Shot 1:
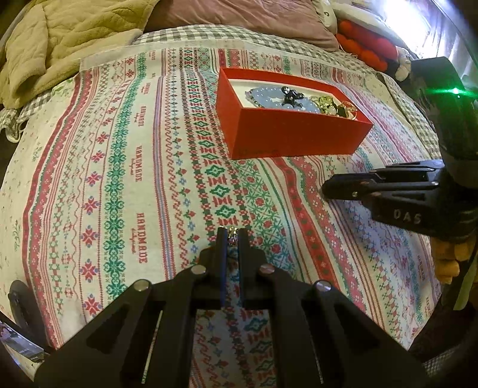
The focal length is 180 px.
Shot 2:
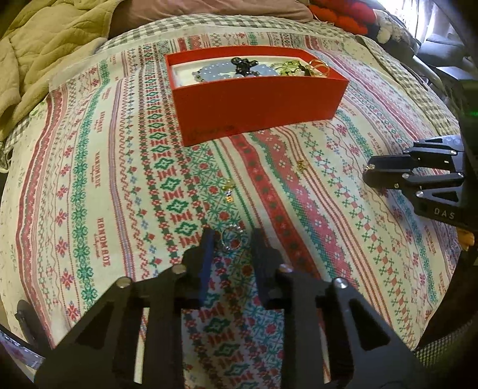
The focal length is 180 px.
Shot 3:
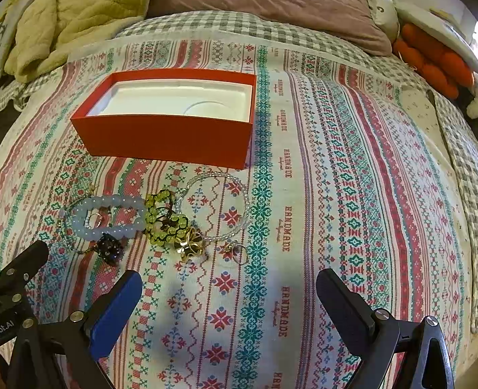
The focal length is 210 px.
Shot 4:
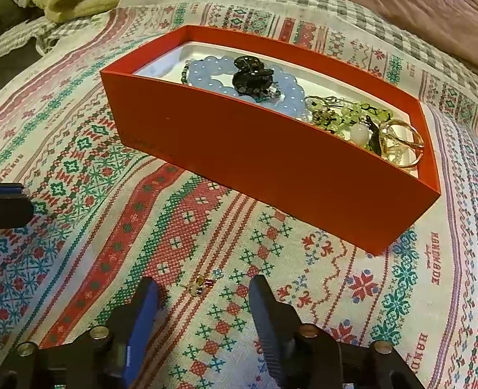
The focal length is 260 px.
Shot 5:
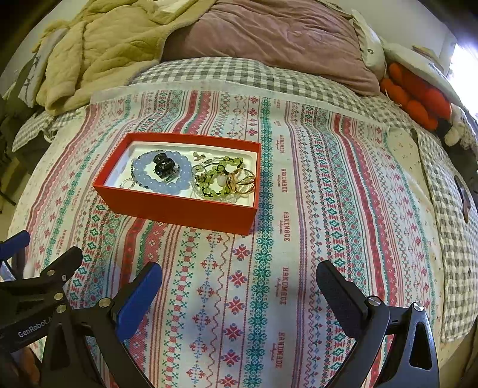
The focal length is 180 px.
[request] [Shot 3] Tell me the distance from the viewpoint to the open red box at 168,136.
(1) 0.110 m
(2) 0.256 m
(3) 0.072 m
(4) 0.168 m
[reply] 4
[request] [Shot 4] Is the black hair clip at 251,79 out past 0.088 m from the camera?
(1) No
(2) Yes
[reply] 2
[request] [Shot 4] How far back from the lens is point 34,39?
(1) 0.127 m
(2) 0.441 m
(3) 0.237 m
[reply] 2
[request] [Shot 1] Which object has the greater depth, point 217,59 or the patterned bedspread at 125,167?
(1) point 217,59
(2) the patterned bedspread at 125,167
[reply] 1
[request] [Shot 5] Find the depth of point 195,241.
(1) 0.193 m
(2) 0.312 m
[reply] 1
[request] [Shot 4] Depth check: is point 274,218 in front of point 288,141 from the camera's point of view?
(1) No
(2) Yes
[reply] 1
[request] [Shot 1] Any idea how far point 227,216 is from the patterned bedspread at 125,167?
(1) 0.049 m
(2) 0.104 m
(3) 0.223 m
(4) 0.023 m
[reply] 2
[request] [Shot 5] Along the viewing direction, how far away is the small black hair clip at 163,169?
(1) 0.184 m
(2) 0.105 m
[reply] 1
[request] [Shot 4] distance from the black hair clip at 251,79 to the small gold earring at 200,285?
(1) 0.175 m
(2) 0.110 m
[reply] 2
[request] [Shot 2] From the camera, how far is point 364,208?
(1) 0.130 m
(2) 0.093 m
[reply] 1
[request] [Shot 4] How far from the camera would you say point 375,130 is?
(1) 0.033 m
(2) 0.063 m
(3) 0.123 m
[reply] 3
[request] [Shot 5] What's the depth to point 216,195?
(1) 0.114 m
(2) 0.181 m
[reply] 2
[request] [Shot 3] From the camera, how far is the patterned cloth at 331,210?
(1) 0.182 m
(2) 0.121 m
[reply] 1
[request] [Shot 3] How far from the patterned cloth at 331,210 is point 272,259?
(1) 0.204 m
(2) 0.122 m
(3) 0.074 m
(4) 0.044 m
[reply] 3
